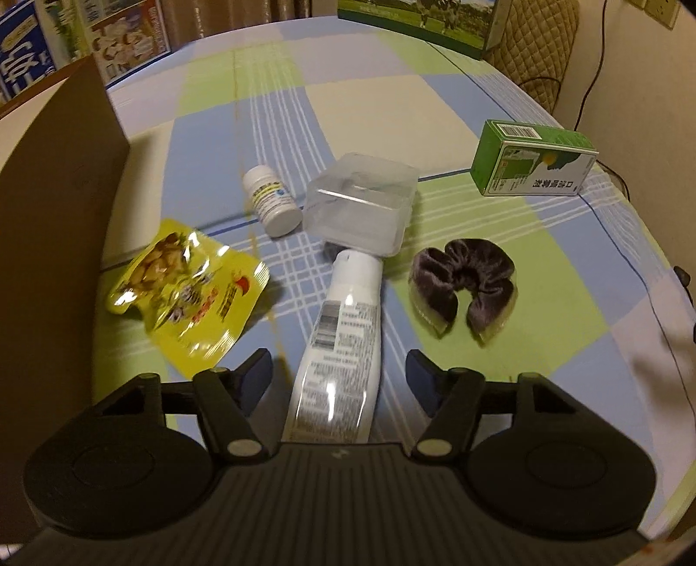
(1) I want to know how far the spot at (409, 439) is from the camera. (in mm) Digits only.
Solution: 150
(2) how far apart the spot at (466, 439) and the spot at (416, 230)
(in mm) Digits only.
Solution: 172
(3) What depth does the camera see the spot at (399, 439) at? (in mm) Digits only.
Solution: 149
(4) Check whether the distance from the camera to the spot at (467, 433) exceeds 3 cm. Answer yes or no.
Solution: yes
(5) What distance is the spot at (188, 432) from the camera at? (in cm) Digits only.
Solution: 14.4
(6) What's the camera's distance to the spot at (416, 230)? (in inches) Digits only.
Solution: 8.5
